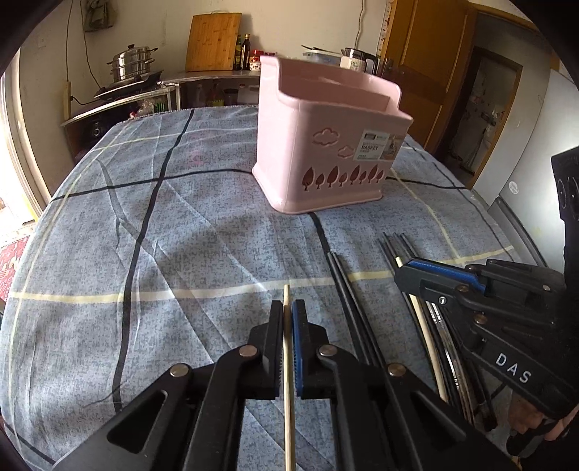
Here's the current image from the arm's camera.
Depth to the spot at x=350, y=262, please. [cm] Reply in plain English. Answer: Its depth is about 17.8 centimetres.
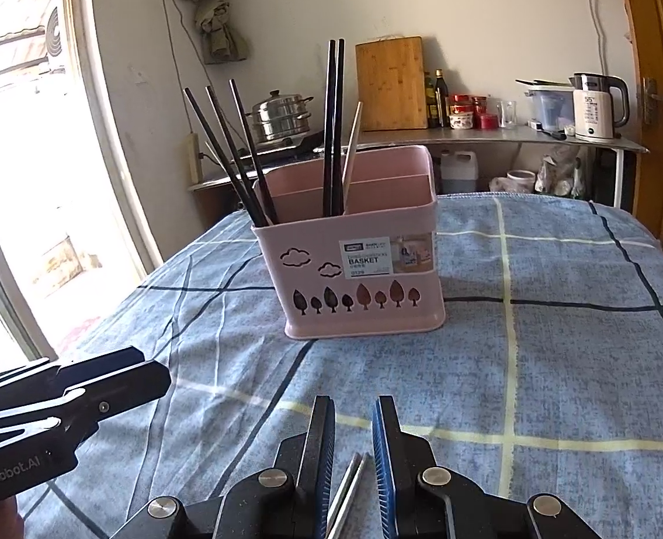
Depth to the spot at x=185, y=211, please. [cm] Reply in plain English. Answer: Its depth is about 150.9 centimetres.
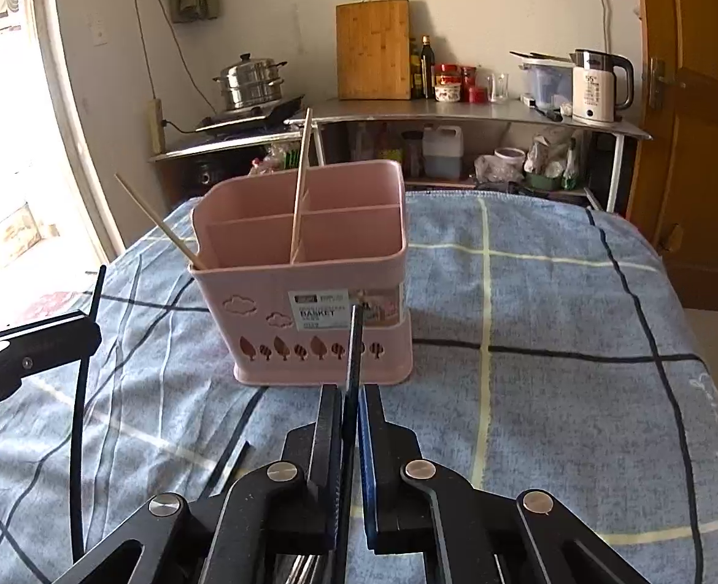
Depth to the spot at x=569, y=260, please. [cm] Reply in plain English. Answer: Its depth is about 37.9 centimetres.
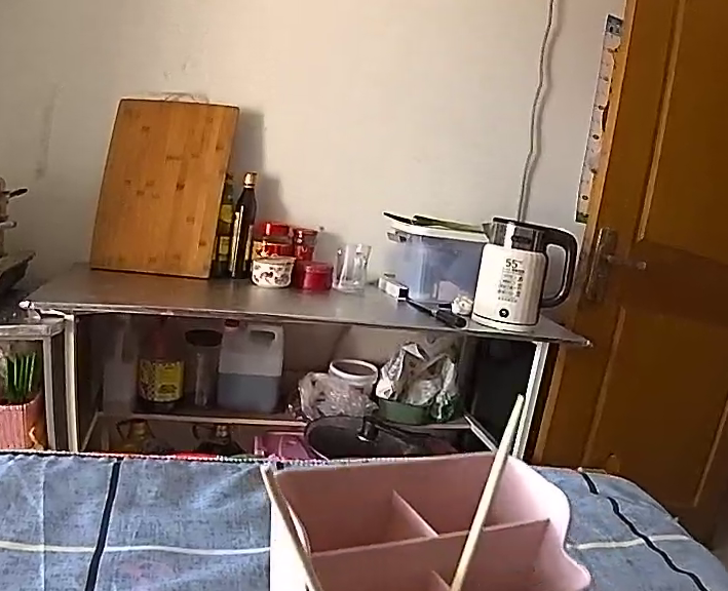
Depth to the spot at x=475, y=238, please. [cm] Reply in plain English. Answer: Its depth is about 145.1 centimetres.
